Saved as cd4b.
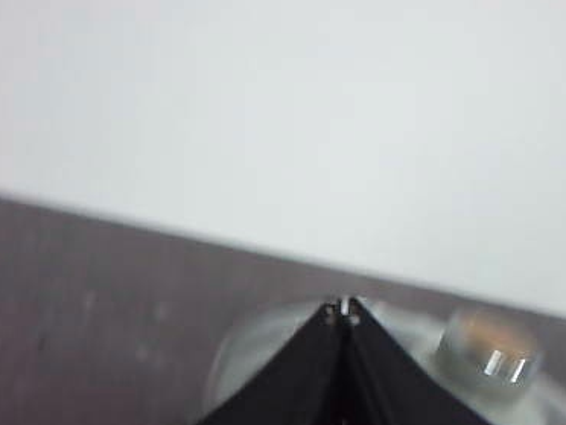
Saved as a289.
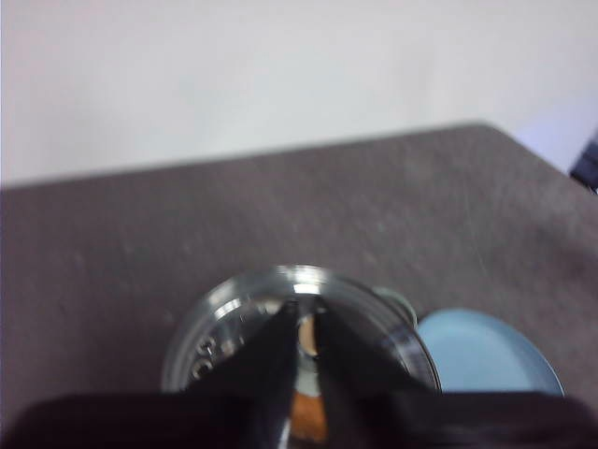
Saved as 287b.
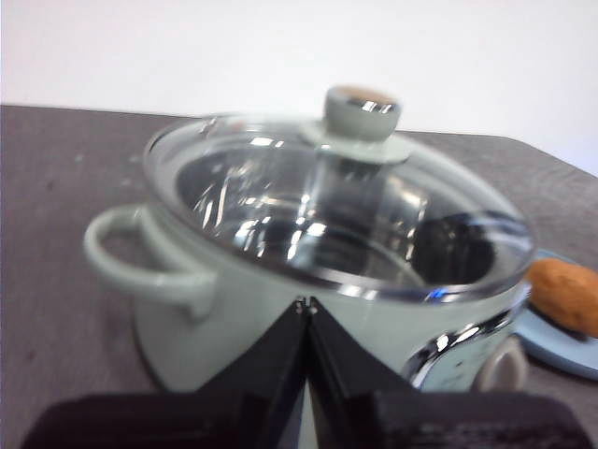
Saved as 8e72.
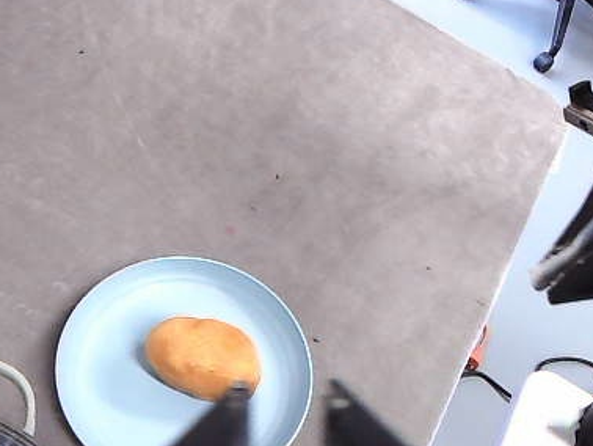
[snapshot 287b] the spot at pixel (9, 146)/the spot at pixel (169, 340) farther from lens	The spot at pixel (9, 146)
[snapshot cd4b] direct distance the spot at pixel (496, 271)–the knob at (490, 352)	26.4 inches
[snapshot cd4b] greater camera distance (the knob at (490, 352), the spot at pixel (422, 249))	The spot at pixel (422, 249)
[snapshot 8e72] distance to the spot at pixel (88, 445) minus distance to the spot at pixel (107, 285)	-3.2 inches
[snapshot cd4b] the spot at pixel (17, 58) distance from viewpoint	28.9 inches
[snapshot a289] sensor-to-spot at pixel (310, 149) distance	35.6 inches
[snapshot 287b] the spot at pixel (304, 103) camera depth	32.6 inches
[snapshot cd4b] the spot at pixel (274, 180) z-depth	32.7 inches
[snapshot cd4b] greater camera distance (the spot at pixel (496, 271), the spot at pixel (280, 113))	The spot at pixel (496, 271)
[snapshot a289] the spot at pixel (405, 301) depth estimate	24.6 inches
